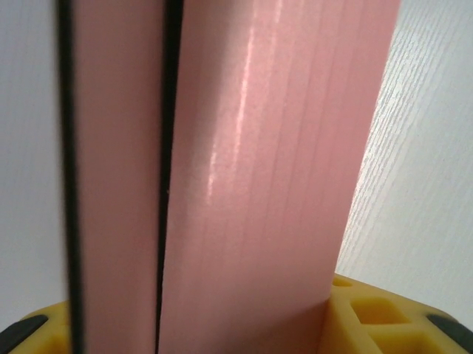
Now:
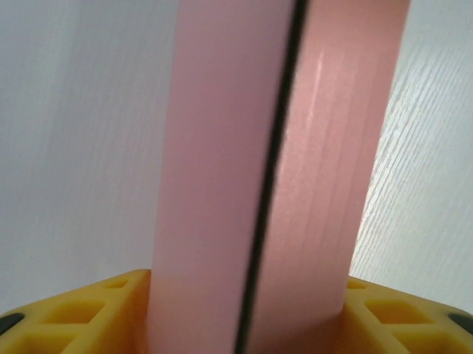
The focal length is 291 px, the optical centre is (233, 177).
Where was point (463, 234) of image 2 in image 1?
[431, 186]
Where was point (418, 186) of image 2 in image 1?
[387, 138]
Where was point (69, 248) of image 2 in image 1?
[36, 214]
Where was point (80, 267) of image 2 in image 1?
[48, 233]
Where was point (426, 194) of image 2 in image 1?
[395, 146]
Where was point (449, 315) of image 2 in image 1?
on the gripper
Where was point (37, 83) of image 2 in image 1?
out of view
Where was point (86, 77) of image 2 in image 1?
[38, 31]
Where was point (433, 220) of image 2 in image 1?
[402, 172]
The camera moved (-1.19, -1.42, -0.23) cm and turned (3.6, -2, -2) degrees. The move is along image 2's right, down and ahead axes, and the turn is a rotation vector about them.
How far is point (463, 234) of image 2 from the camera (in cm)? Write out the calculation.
Same point in image 1: (431, 186)
Lens distortion: small
Without the rotation = (431, 186) rotated by (-3.6, 2, 2) degrees = (446, 212)
Shift in y = 212 - 234 = -22 px
Pixels from centre = 212 - 177 = 35 px
Depth = (focal length · move down - pixels from centre · move ahead) / shift = (291 · (-1.42) - 35 · (-0.23)) / (-22) = (-413.22 - (-8.05)) / (-22) = -405.17 / (-22) = 18.4 cm
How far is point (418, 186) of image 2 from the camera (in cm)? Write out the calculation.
Same point in image 1: (387, 138)
Lens distortion: small
Without the rotation = (387, 138) rotated by (-3.6, 2, 2) degrees = (400, 162)
Shift in y = 162 - 186 = -24 px
Pixels from centre = 162 - 177 = -15 px
Depth = (focal length · move down - pixels from centre · move ahead) / shift = (291 · (-1.42) - (-15) · (-0.23)) / (-24) = (-413.22 - 3.45) / (-24) = -416.67 / (-24) = 17.4 cm
